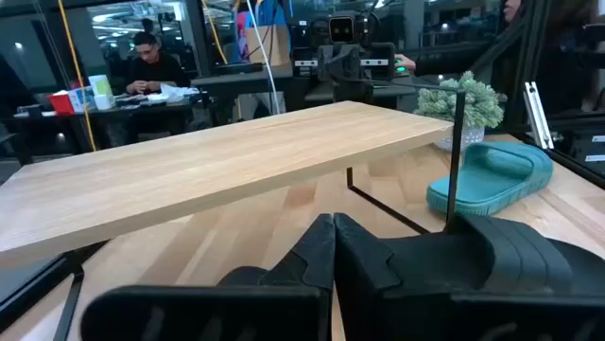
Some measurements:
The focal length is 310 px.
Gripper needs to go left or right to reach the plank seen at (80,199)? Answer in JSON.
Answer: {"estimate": "left"}
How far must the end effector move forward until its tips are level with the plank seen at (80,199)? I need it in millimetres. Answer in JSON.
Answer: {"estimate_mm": 109}
